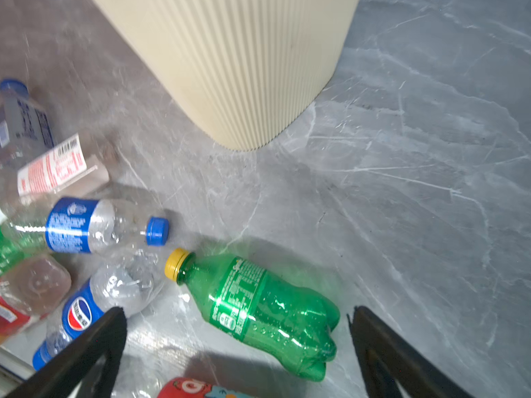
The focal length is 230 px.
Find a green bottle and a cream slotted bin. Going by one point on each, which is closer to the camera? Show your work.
Green bottle: pixel (278, 316), depth ≈ 18.2 cm
Cream slotted bin: pixel (242, 52), depth ≈ 14.6 cm
Compare the depths: 14.6 < 18.2
Closer to the camera: cream slotted bin
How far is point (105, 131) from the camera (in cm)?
34.3
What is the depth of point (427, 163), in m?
0.24
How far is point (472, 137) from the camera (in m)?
0.24
